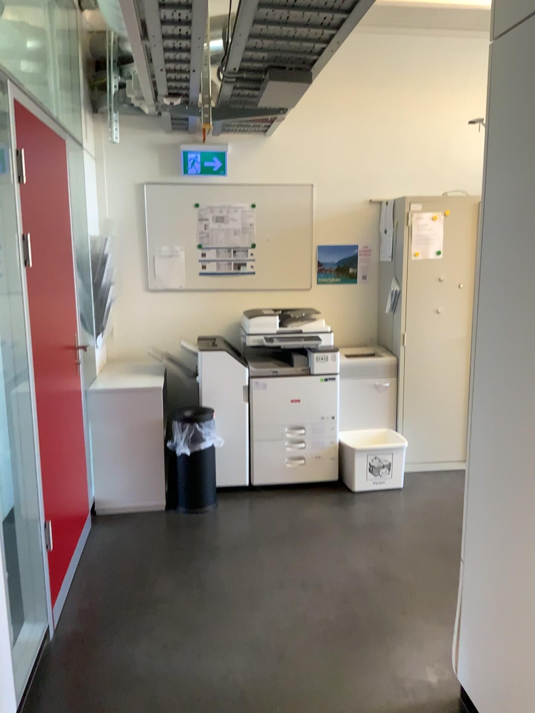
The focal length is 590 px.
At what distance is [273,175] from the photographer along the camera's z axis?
4.25 meters

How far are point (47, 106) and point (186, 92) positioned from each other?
1007mm

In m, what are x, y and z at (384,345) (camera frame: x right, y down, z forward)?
(0.86, -0.02, 4.28)

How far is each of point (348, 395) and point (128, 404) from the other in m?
1.49

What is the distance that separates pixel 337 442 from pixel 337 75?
8.44ft

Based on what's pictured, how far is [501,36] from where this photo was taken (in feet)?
5.35

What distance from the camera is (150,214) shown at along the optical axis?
13.6ft

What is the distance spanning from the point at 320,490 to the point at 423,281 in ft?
5.10

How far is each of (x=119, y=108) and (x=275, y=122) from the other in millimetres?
1094

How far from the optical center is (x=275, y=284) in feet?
14.4

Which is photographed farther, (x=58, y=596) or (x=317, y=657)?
(x=58, y=596)

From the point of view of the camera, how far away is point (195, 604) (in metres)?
2.64

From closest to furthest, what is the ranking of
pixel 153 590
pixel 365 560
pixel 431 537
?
pixel 153 590, pixel 365 560, pixel 431 537

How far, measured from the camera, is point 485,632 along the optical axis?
1841 mm

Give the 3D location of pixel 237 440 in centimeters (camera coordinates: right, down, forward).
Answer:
(-19, 59, 381)

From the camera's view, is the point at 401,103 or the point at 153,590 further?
the point at 401,103

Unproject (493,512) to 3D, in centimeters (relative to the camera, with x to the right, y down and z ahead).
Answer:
(68, 49, 178)

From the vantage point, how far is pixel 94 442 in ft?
11.5

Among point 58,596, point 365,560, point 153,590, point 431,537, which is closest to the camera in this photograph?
point 58,596

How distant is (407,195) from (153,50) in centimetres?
244

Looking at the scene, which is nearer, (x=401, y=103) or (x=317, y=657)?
(x=317, y=657)

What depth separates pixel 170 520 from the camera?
3496 millimetres

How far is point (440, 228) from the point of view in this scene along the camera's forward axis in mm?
3957
